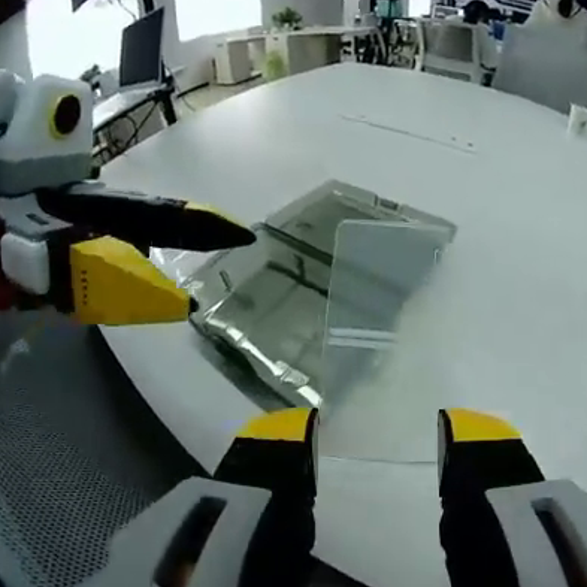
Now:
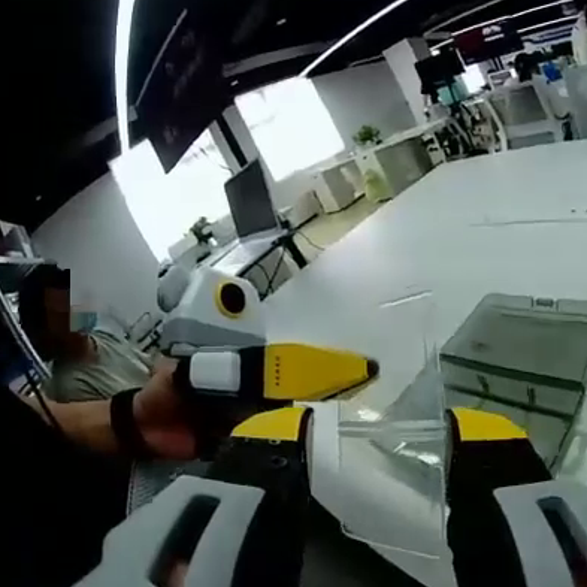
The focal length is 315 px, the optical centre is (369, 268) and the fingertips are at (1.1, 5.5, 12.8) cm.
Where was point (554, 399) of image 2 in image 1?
[370, 299]
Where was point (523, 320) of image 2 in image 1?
[360, 214]
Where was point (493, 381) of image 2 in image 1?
[311, 265]
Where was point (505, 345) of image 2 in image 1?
[332, 232]
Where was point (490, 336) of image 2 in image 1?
[319, 220]
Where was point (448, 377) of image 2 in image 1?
[267, 251]
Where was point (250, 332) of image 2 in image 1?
[75, 154]
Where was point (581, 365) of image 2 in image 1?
[409, 273]
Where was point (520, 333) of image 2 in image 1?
[352, 226]
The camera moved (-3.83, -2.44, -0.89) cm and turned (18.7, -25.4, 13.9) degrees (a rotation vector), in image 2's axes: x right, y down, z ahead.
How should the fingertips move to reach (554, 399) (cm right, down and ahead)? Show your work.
Same point in image 1: (370, 299)
Lens distortion: too large to triangulate
Depth ≈ 22.9 cm
Right of the camera ≈ 16.6 cm
Down from the camera ≈ 11.7 cm
From the fingertips = (right, down, depth) - fingertips = (16.6, 11.7, 22.9) - (1.1, 5.5, 12.8) = (15.5, 6.2, 10.1) cm
If I closed now, would that point be between the fingertips? no
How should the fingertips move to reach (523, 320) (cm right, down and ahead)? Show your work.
Same point in image 1: (360, 214)
Lens distortion: too large to triangulate
Depth ≈ 33.0 cm
Right of the camera ≈ 17.8 cm
Down from the camera ≈ 6.0 cm
From the fingertips = (right, down, depth) - fingertips = (17.8, 6.0, 33.0) - (1.1, 5.5, 12.8) = (16.7, 0.5, 20.2) cm
If I closed now, would that point be between the fingertips? no
